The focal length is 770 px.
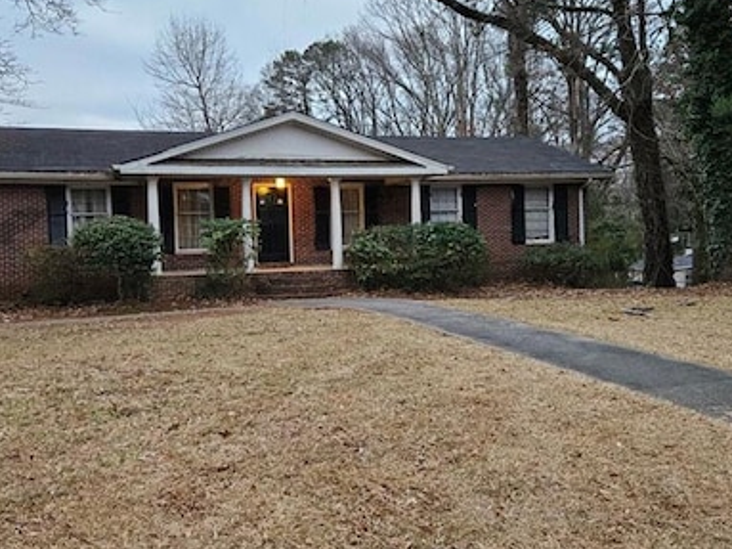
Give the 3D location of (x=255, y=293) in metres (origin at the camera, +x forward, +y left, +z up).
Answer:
(16.03, 2.27, -0.39)

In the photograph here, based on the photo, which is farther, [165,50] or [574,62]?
[165,50]

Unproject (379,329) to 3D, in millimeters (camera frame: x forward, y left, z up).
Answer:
(9670, -175, -692)

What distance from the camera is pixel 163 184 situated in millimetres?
17292

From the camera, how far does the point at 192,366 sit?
7.71 m

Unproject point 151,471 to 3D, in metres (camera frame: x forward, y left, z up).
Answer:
(4.76, 1.28, -1.18)

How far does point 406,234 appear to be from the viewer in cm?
1610

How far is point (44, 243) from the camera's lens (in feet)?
53.4

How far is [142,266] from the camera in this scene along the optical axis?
1490 centimetres

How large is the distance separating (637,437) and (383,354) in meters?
3.25

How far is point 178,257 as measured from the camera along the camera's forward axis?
1755cm

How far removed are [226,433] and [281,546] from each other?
1.77m

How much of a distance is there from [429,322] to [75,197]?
31.8 feet

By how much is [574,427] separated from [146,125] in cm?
3474

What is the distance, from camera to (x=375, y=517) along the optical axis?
3.98 meters

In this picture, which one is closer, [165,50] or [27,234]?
[27,234]

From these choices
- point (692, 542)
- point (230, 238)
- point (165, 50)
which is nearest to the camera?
point (692, 542)

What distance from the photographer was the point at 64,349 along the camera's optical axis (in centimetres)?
920

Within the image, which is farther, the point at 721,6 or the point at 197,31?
the point at 197,31

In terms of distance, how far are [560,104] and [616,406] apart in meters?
24.8

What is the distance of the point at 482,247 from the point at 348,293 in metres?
3.06

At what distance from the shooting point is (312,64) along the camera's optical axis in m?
37.4

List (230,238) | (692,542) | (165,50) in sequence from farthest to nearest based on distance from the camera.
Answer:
1. (165,50)
2. (230,238)
3. (692,542)
